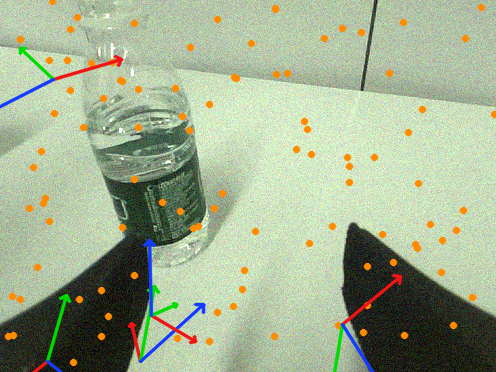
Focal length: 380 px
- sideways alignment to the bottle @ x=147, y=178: left 0.052 m
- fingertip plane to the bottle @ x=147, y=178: 0.089 m
